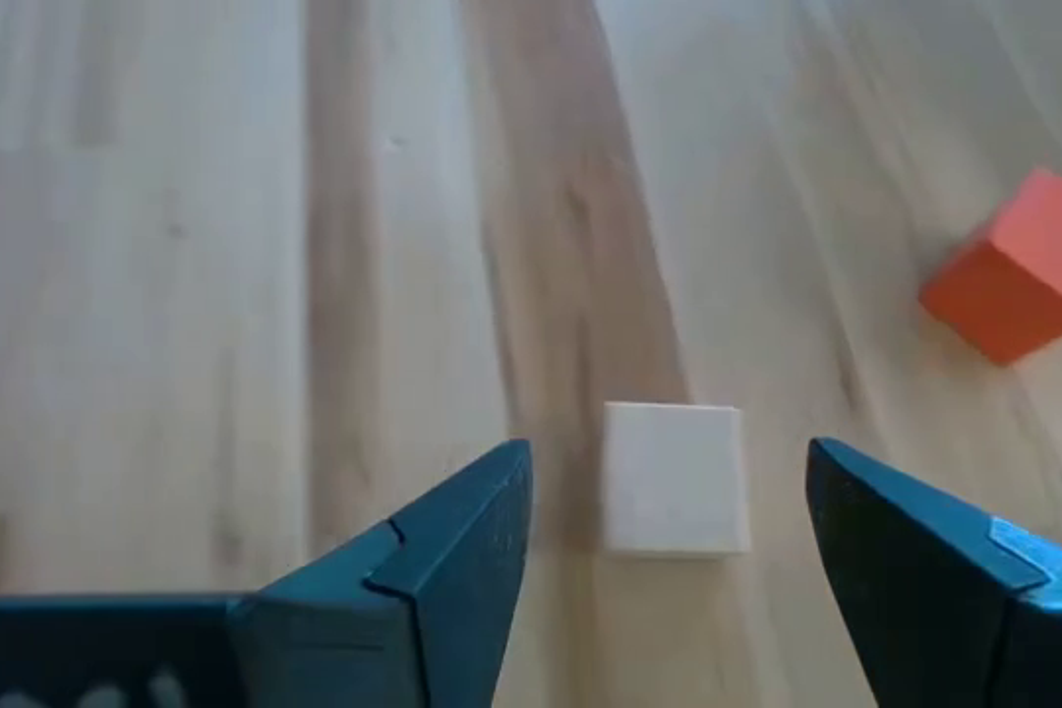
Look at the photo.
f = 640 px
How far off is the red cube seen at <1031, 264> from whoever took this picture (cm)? 14.3 cm from the camera.
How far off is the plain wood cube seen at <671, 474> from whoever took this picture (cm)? 13.3 cm from the camera.
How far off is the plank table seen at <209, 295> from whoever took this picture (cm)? 15.0 cm from the camera.
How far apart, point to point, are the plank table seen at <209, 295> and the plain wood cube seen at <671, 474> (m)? 0.116 m
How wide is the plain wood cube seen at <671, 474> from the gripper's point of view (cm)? 3.0 cm, roughly.
